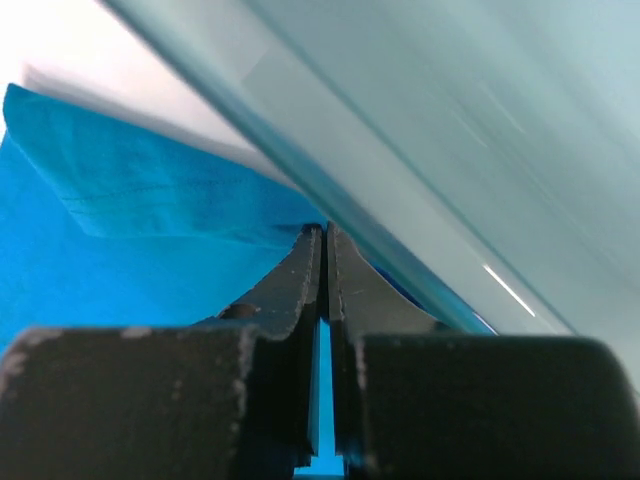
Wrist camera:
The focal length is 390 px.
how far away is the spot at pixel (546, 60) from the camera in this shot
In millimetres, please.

121

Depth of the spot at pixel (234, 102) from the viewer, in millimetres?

158

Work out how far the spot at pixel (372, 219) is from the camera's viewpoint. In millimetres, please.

164

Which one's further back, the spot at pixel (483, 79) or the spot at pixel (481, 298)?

spot at pixel (481, 298)

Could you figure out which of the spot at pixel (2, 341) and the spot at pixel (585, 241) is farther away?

spot at pixel (2, 341)

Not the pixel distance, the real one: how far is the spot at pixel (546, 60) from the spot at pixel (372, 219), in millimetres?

81

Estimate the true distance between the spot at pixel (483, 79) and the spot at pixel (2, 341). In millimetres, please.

269

